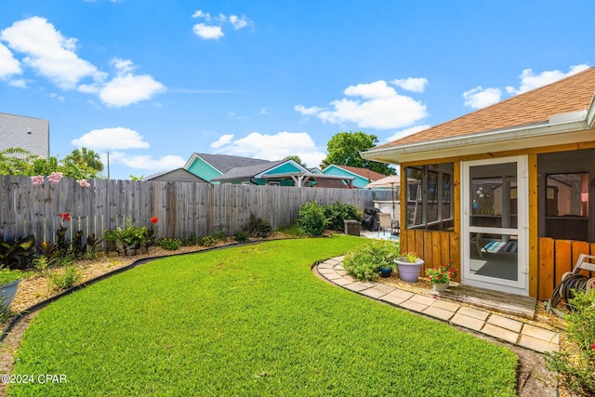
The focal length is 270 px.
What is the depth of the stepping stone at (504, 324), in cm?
300.6
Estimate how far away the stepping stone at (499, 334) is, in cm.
276.8
